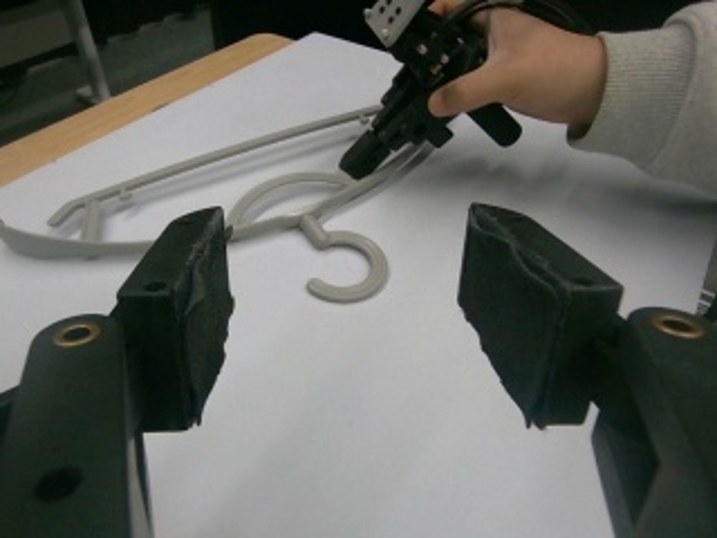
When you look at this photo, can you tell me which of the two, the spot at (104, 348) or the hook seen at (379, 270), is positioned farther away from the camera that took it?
the hook seen at (379, 270)
